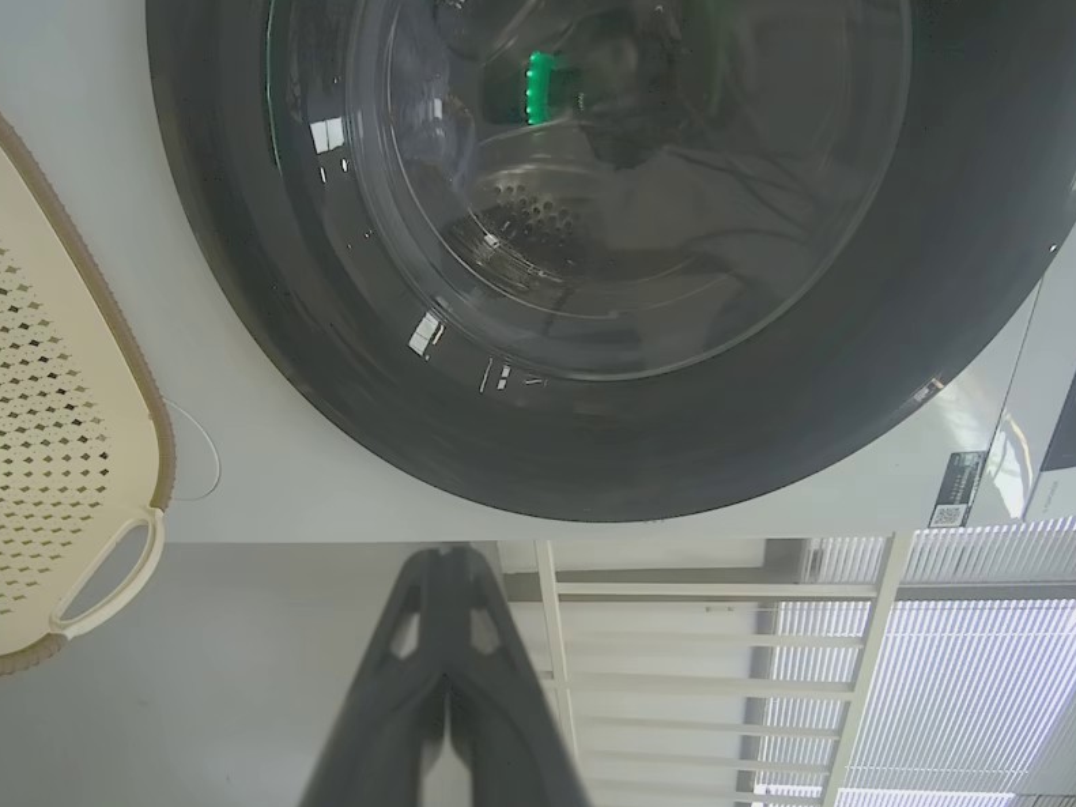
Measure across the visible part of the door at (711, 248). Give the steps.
Physical span ≈ 43.9 cm
Opposite edges: (202, 248), (1061, 248)
Span in the image = 1061 − 202 = 859 px
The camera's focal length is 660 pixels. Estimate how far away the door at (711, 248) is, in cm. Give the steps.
Depth = focal length × physical span / span in the image = 660 × 43.9 / 859 = 33.7 cm
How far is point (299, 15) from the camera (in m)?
0.314
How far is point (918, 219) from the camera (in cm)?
32.2
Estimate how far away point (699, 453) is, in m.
0.400
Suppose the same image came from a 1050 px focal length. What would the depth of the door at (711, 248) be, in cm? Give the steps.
Depth = focal length × physical span / span in the image = 1050 × 43.9 / 859 = 53.7 cm
